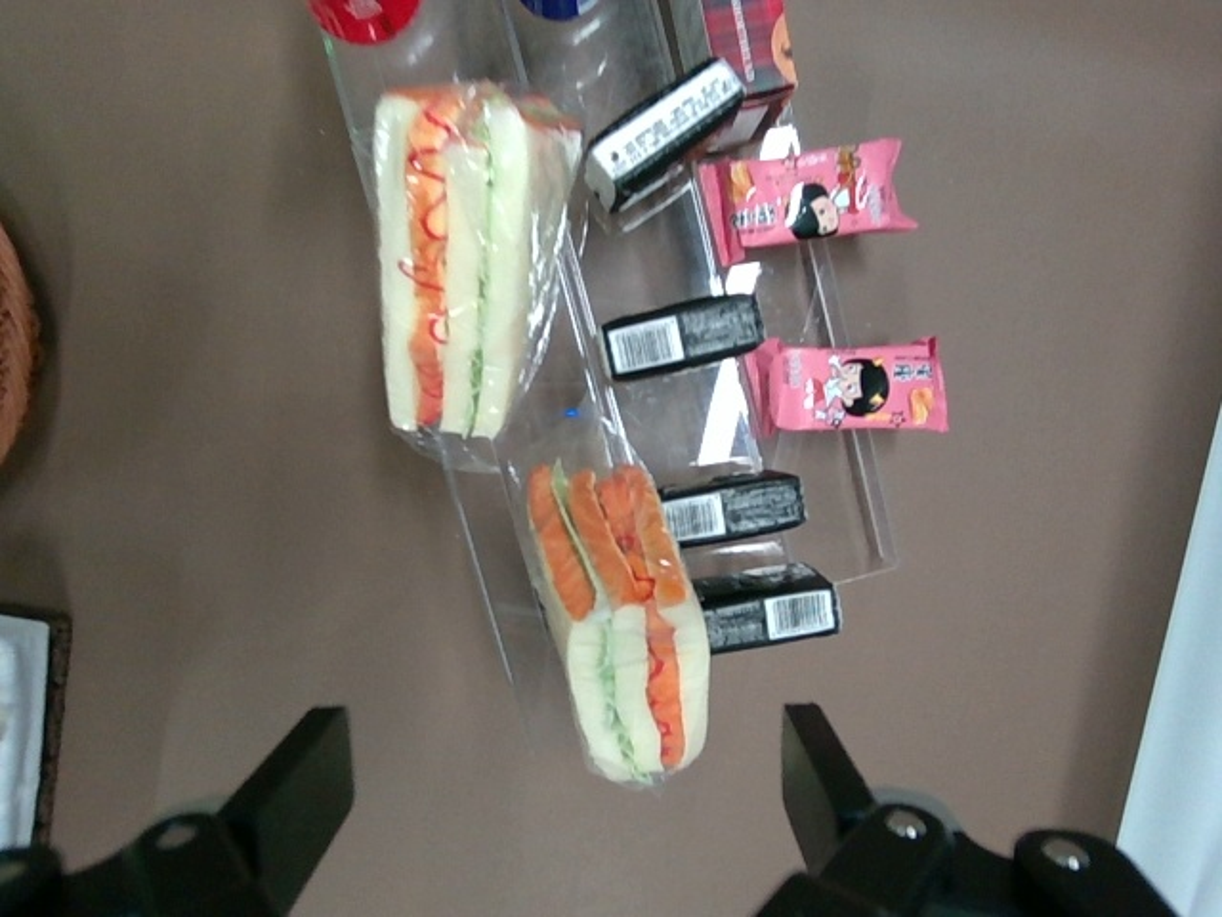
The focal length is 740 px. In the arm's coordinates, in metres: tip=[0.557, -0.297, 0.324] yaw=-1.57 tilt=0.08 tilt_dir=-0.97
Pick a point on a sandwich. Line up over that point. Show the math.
Sandwich: pixel (611, 631)
Spot straight below the gripper: (574, 604)
Offset right in the picture: about 0.011 m
Offset up in the picture: about -0.008 m
Picture right, in the arm's axes = (cos(yaw), sin(yaw)) = (cos(-1.57), sin(-1.57)) = (0.001, -1.000)
Picture up, in the arm's axes = (-sin(yaw), cos(yaw)) = (1.000, 0.001)
Move = offset right * picture right + offset up * picture up = 0.011 * (0.001, -1.000) + (-0.008) * (1.000, 0.001) = (-0.008, -0.011) m
Goal = tip + move = (0.557, -0.297) + (-0.008, -0.011) = (0.549, -0.308) m
Length of the move = sqrt((-0.008)^2 + (-0.011)^2) = 0.014 m
Lined up before the move (within 0.02 m)? 0.014 < 0.02, so yes
